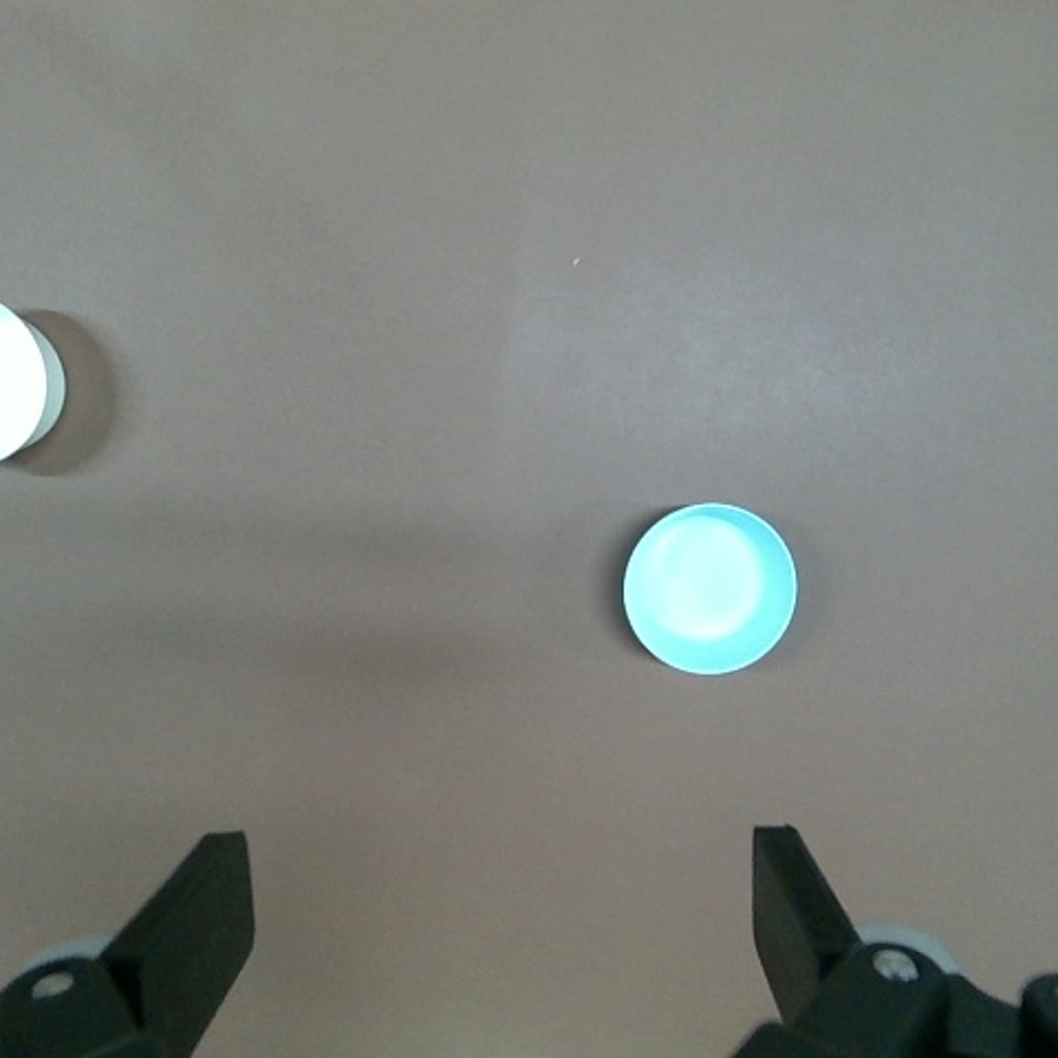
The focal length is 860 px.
### Suppose the robot wants the blue bowl @ [713, 578] to leave its view as fast as possible. Should it rotate the camera left or right?
left

### To slide the blue bowl @ [713, 578] toward the centre of the photo, which side of it should I push, left or right?
right

